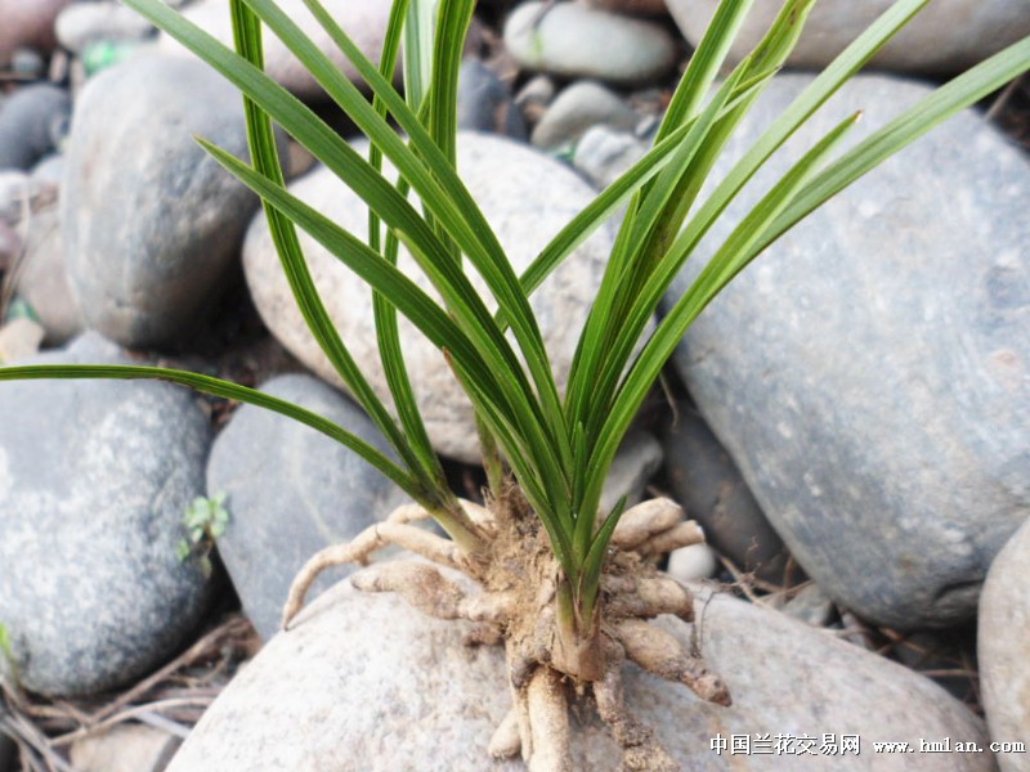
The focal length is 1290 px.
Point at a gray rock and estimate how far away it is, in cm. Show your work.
Position in the image: (516, 233)
Endpoints: (269, 328), (607, 228)
Apparent size = √((607 - 269)² + (328 - 228)²) = 352 px
Physical size ≈ 11.6 cm
Depth = focal length × physical size / apparent size = 1290 × 11.6 / 352 = 42.5 cm
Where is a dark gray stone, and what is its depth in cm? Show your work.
Position in the image: (152, 198)
Endpoints: (139, 345), (162, 57)
Apparent size = √((162 - 139)² + (345 - 57)²) = 289 px
Physical size ≈ 10.5 cm
Depth = focal length × physical size / apparent size = 1290 × 10.5 / 289 = 46.9 cm
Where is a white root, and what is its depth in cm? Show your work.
Position in the image: (365, 551)
Endpoints: (290, 587), (448, 539)
Apparent size = √((448 - 290)² + (587 - 539)²) = 165 px
Physical size ≈ 4.6 cm
Depth = focal length × physical size / apparent size = 1290 × 4.6 / 165 = 36.0 cm
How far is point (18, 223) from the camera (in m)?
0.59
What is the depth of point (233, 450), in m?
0.46
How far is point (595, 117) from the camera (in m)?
0.51
